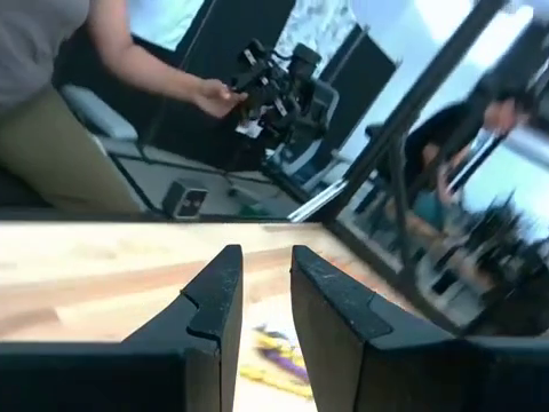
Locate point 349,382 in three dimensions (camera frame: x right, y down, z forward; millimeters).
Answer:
(13, 32, 69)

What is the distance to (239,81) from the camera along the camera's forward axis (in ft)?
2.240

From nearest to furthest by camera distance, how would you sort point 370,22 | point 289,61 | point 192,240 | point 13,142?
point 192,240 → point 13,142 → point 289,61 → point 370,22

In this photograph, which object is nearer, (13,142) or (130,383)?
(130,383)

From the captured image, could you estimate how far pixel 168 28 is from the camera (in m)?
1.934

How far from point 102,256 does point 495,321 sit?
66.0 cm

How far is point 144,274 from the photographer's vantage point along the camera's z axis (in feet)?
1.128

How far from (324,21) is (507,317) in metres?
2.303

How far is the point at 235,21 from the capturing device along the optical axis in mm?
2187

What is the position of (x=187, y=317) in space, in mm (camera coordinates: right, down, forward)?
(-15, 19, 64)

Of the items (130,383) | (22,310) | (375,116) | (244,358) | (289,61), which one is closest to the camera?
(130,383)

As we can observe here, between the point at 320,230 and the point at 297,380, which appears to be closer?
the point at 297,380

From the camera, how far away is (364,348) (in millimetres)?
63

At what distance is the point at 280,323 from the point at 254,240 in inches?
6.47

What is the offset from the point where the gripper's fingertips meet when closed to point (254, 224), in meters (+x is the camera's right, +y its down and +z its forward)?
(-0.034, 0.013, 0.494)

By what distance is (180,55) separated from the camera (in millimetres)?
2098

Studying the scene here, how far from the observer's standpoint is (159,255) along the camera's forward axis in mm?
381

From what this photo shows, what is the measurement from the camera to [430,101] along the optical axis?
736mm

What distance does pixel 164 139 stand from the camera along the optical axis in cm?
249.5

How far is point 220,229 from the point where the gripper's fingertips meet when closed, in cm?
41.0

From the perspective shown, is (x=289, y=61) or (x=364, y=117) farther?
(x=364, y=117)

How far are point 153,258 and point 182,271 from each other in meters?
0.033

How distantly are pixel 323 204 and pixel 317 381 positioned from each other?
0.682m

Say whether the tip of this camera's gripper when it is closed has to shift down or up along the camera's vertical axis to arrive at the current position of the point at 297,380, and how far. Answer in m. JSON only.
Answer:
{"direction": "down", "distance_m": 0.141}

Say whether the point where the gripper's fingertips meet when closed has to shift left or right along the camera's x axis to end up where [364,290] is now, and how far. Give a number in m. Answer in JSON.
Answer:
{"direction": "right", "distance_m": 0.019}

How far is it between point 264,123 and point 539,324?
0.593 metres

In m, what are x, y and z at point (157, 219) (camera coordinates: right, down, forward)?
(-0.143, 0.016, 0.440)
